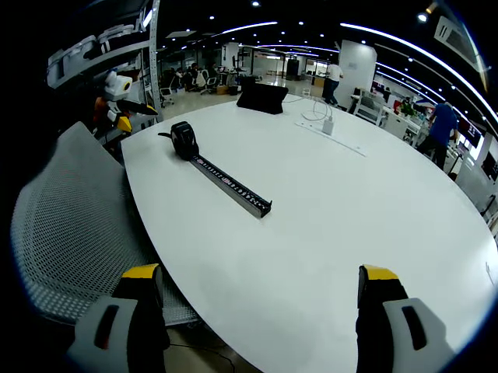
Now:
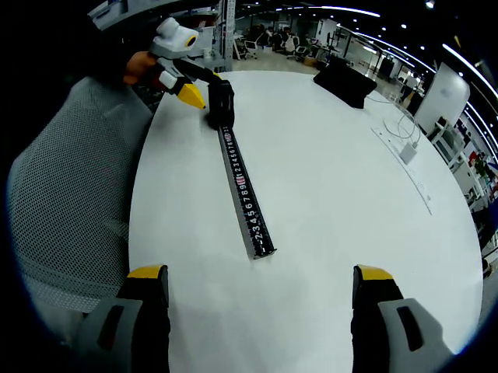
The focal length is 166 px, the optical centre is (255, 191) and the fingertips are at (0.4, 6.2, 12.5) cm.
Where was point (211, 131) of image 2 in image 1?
[185, 163]
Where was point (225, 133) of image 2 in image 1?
[196, 159]
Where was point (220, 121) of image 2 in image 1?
[190, 153]
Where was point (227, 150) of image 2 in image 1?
[206, 169]
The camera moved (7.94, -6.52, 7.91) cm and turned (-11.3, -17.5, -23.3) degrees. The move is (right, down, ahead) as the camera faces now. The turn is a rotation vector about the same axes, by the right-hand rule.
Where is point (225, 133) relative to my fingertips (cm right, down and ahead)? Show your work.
Same point in image 1: (196, 159)
Lens distortion: small
With the camera's turn undone = (196, 159) rotated by (11.3, 17.5, 23.3) degrees = (270, 115)
Shift in x = 270 - 225 = 45 px
Pixels from centre = 270 - 255 = 15 px
Depth = (focal length * move right - pixels from centre * move ahead) / shift = (166 * 7.94 - 15 * 7.91) / 45 = (1318.04 - 118.65) / 45 = 1199.39 / 45 = 26.7 cm
Right of the camera ≈ -5.1 cm
Down from the camera ≈ -9.9 cm
Offset = (right, down, depth) - fingertips = (-5.1, -9.9, 26.7) - (0.4, 6.2, 12.5) = (-5.5, -16.1, 14.2) cm
Between the fingers? no
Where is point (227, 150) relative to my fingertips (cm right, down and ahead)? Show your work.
Same point in image 1: (206, 169)
Lens distortion: small
With the camera's turn undone = (206, 169) rotated by (11.3, 17.5, 23.3) degrees = (275, 128)
Shift in x = 275 - 227 = 48 px
Pixels from centre = 275 - 255 = 20 px
Depth = (focal length * move right - pixels from centre * move ahead) / shift = (166 * 7.94 - 20 * 7.91) / 48 = (1318.04 - 158.2) / 48 = 1159.84 / 48 = 24.2 cm
Right of the camera ≈ -4.2 cm
Down from the camera ≈ -6.1 cm
Offset = (right, down, depth) - fingertips = (-4.2, -6.1, 24.2) - (0.4, 6.2, 12.5) = (-4.6, -12.3, 11.7) cm
Between the fingers? no
